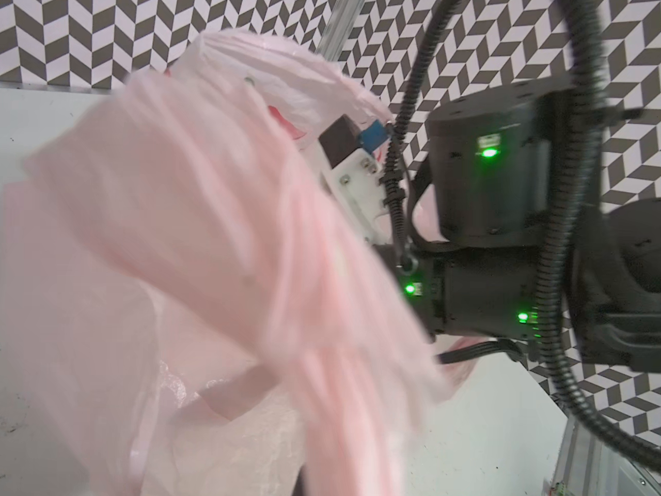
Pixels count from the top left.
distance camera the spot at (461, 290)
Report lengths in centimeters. About 19.8 centimeters.
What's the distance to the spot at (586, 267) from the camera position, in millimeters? 170 millimeters.
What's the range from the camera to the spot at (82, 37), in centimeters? Roughly 40.5 centimeters from the viewpoint.
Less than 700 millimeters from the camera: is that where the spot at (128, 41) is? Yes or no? Yes.
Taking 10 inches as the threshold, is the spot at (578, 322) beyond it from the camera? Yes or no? No.
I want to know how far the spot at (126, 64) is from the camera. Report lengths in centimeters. 45.8 centimeters or so.
